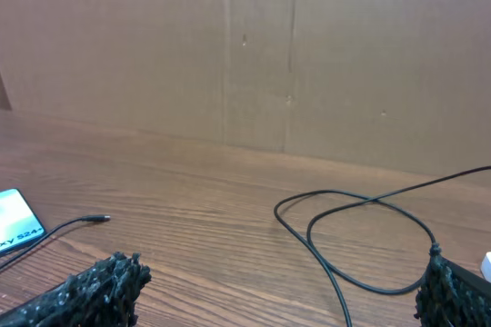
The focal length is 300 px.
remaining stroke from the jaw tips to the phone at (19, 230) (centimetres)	22
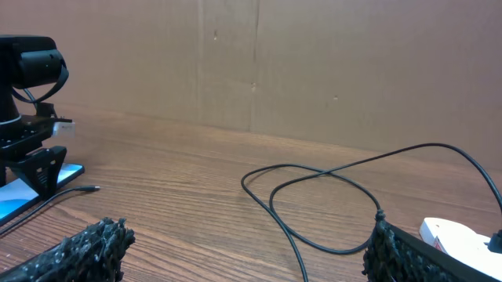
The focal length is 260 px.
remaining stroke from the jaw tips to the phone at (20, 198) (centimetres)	22
